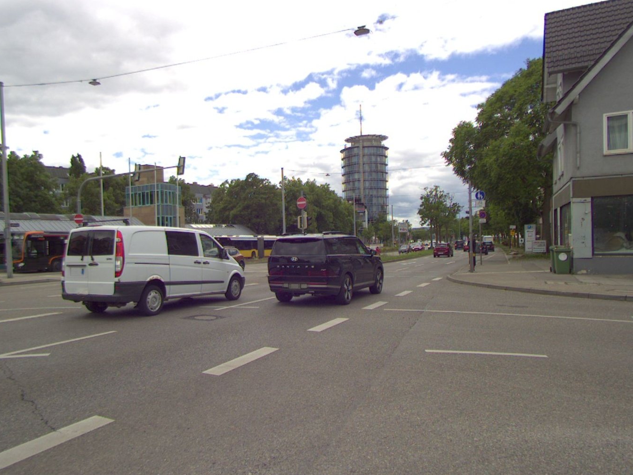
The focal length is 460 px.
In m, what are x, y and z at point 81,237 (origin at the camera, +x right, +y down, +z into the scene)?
(-4.34, 0.00, 8.22)

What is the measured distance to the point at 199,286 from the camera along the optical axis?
11275 millimetres

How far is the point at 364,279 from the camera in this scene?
1314 centimetres

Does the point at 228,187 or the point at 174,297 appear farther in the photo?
the point at 228,187

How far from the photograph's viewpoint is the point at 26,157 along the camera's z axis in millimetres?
60152

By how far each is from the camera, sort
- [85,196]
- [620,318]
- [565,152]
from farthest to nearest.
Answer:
[85,196]
[565,152]
[620,318]

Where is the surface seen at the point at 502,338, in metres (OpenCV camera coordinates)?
(2.77, 1.46, 7.19)

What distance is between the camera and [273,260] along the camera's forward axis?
10.2m

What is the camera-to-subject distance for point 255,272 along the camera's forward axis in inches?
405

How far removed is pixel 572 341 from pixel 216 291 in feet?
26.2

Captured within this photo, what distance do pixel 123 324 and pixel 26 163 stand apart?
64.2m

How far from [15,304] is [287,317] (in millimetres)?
7167

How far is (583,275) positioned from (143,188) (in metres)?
48.2

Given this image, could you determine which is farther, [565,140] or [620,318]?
[565,140]

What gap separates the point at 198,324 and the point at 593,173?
665 inches

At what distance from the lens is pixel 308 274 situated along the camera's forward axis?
33.0ft

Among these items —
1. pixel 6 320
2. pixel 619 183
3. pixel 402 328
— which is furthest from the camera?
pixel 619 183

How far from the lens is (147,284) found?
9.51 m

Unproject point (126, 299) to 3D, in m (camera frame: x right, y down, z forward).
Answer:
(-3.82, 1.19, 9.00)

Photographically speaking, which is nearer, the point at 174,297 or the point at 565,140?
the point at 174,297

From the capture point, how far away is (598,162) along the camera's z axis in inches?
734

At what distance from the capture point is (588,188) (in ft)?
61.4

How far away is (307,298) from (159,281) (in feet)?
12.4
